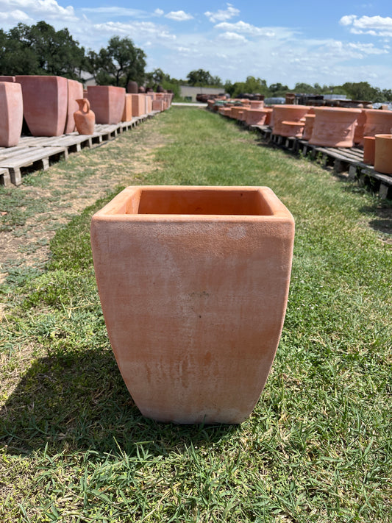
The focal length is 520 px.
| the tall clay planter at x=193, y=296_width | 16 in |
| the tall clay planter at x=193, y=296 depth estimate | 43 in |
